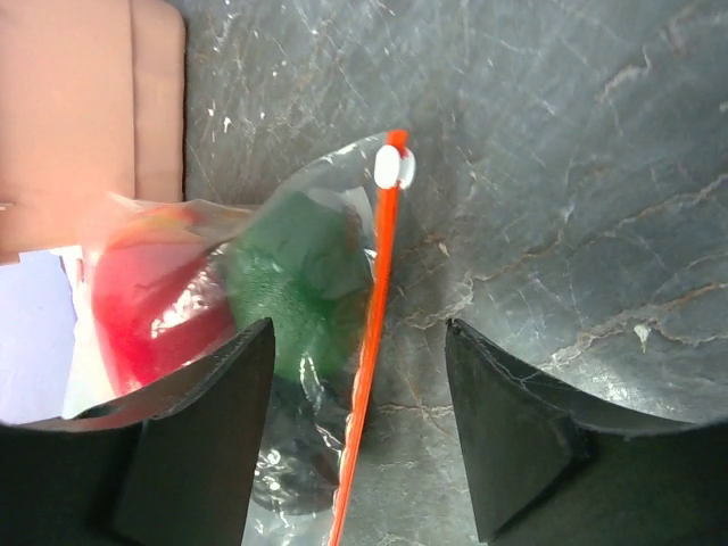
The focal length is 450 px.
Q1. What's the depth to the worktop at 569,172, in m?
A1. 0.148 m.

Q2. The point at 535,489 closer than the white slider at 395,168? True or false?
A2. true

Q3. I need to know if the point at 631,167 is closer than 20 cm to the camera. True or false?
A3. true

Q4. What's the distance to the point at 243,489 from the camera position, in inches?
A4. Estimated at 4.5 in.

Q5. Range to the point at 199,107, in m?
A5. Approximately 0.332 m.

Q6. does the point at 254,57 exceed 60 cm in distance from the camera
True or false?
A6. false

